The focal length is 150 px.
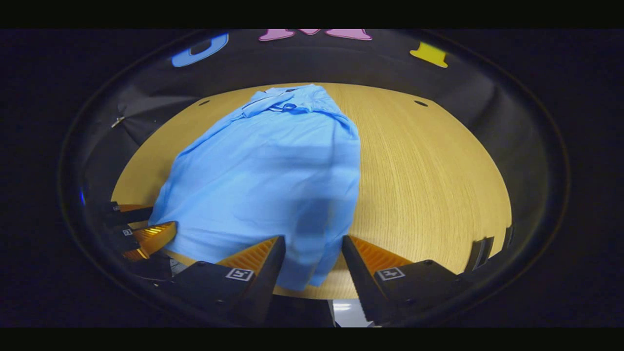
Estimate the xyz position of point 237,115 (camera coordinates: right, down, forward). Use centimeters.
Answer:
(-18.0, -19.6, 27.8)

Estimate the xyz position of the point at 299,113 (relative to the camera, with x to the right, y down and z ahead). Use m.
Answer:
(-0.029, -0.181, 0.280)

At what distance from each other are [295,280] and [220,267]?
0.289ft

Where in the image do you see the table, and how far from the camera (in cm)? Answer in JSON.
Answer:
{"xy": [429, 175], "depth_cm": 18.3}

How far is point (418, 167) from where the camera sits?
0.193 metres

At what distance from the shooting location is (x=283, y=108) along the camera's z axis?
0.933 ft

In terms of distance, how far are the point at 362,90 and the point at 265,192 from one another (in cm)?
50.7

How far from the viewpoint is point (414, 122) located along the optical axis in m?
0.273

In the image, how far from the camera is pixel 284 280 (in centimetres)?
12.5

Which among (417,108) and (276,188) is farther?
(417,108)

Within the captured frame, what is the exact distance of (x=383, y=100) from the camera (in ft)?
1.108

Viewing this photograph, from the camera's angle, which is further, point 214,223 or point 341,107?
point 341,107

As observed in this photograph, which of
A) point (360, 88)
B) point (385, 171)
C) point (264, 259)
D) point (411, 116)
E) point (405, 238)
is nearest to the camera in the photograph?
point (264, 259)

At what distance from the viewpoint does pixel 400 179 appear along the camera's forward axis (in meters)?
0.182

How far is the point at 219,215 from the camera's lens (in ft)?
0.523

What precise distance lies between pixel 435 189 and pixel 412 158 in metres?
0.073

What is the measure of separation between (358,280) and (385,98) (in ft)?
1.759

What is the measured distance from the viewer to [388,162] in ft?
0.655

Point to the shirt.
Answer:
(273,175)
